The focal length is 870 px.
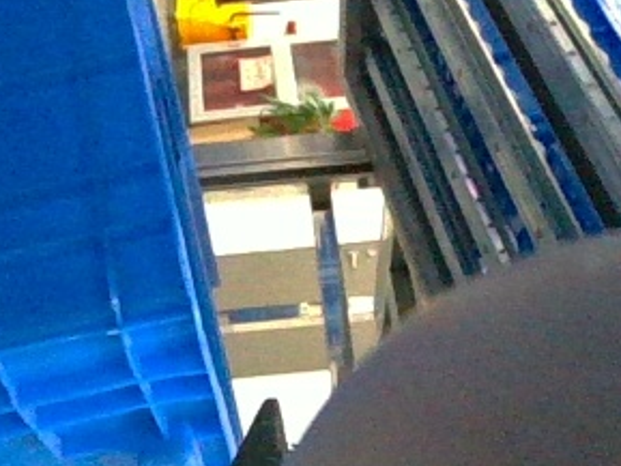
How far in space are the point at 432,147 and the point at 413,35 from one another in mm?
154

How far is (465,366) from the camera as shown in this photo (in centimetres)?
7.3

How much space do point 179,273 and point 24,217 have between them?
65 millimetres

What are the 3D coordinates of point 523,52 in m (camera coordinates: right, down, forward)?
(0.213, -0.183, 0.880)

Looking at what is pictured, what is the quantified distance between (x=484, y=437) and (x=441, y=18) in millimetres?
1026

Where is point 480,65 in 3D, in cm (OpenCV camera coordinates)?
(18.5, -18.6, 96.1)

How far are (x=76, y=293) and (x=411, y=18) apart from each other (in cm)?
95.0

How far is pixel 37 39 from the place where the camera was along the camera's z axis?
0.389 metres

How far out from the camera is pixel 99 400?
34.8 cm

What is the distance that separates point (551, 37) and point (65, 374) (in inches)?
22.22

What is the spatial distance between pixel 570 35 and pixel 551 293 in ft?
2.379

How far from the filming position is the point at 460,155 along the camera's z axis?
3.546 ft

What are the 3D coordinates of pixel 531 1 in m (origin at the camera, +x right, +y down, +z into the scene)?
(0.195, -0.207, 0.776)

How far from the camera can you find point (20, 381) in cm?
32.4

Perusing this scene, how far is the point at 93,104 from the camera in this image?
1.197ft

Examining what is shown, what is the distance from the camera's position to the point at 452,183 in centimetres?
107.9

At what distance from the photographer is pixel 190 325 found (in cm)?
31.8

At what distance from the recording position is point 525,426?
6.7cm
